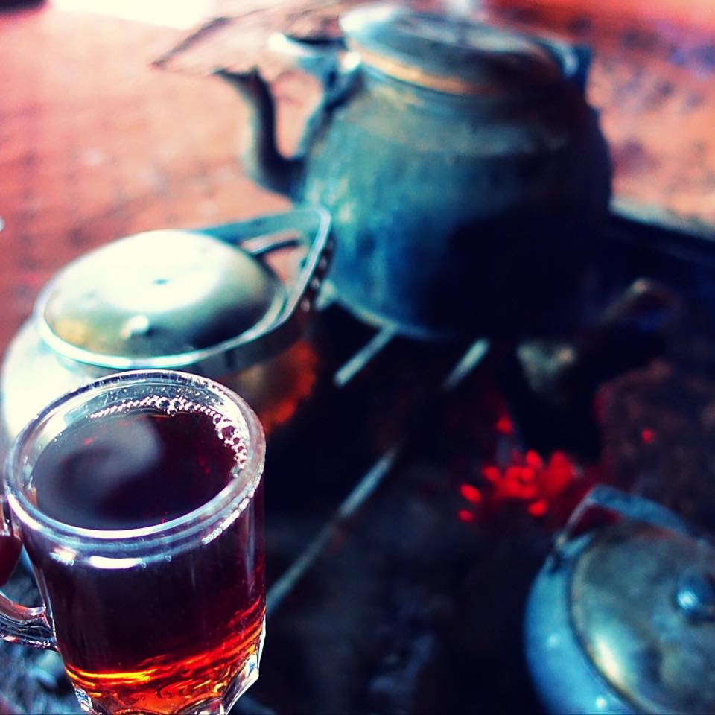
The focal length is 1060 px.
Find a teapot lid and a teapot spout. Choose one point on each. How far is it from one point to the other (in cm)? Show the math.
Teapot lid: at (158, 302), depth ≈ 44.4 cm
Teapot spout: at (263, 134), depth ≈ 58.2 cm
Gap across the image ≈ 10.4 cm
Depth gap = 58.2 − 44.4 = 13.8 cm
Total distance = √(gap across the image² + depth gap²) = √(10.4² + 13.8²) = 17.3 cm
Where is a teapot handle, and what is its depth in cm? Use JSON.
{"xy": [299, 287], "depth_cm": 46.1}
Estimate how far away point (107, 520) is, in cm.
34.8
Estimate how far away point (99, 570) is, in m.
0.337
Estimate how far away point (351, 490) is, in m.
0.580
